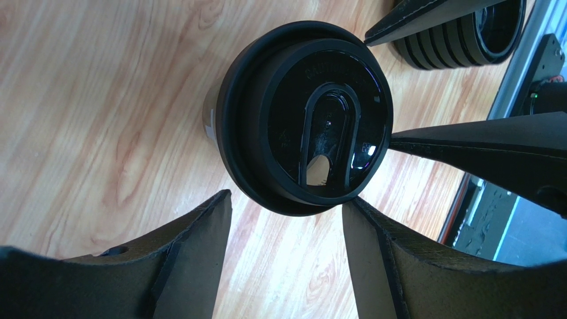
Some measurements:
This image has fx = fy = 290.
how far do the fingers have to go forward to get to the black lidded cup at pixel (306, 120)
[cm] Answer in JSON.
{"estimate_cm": 0.6}
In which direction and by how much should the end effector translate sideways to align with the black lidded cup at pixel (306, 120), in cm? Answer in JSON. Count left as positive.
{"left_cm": -0.8}
